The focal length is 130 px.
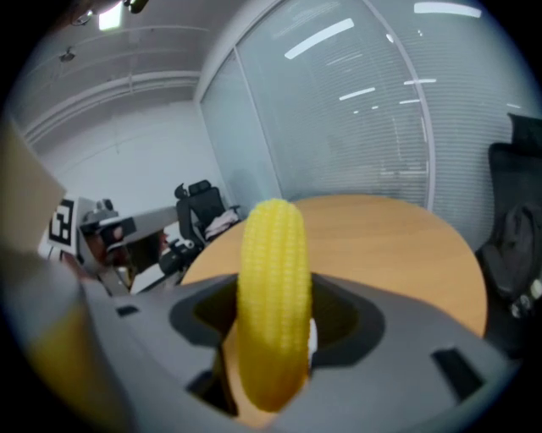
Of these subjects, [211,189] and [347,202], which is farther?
[211,189]

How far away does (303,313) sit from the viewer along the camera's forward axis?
0.07 metres

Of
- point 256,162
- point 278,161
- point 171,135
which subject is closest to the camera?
point 278,161

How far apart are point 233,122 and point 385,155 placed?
4.539 ft

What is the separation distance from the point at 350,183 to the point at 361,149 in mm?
211

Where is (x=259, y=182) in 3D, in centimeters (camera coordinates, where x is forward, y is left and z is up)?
(131.0, 14.5, 33.1)

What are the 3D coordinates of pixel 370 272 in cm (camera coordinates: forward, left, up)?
(22.4, -21.2, -12.9)

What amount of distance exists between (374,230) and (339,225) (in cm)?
12.6

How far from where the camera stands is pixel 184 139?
1513 millimetres

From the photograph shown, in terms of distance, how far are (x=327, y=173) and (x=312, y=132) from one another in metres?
0.28

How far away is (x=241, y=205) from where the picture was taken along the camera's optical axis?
6.050ft

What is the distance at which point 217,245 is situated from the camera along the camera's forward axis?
1.868ft

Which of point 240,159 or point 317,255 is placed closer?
point 317,255

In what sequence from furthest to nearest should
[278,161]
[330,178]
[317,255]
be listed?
[278,161] → [330,178] → [317,255]

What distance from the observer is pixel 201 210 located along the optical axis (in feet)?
5.64

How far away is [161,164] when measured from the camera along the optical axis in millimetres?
1368

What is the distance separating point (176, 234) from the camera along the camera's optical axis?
5.141 feet

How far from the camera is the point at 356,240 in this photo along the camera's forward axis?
1.094ft

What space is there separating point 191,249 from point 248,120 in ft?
4.95

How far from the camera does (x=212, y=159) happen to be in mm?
1789

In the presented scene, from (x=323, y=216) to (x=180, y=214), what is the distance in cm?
160.1

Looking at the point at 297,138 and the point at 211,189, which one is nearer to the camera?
the point at 297,138

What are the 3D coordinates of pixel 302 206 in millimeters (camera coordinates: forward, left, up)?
(739, -173, 41)
